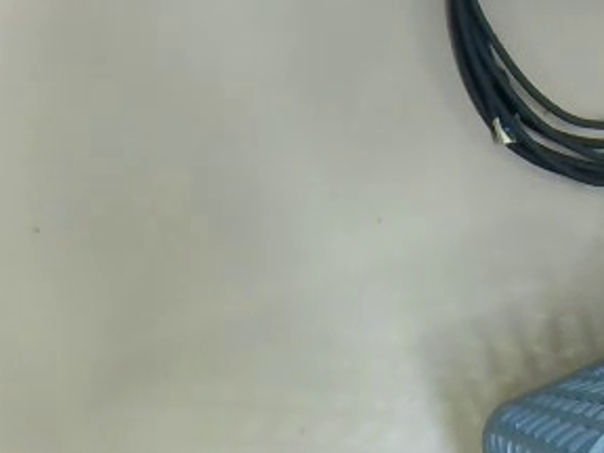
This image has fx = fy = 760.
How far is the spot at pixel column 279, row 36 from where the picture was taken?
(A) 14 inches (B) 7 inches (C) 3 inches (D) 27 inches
(A) 14 inches
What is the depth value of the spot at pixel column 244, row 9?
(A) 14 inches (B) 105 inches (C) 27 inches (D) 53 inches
(A) 14 inches
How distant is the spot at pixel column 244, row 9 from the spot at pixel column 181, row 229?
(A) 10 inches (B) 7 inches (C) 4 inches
(C) 4 inches
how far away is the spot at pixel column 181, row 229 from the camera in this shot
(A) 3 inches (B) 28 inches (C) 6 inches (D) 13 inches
(D) 13 inches
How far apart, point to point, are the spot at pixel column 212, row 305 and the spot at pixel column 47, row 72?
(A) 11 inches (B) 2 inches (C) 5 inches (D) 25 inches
(C) 5 inches
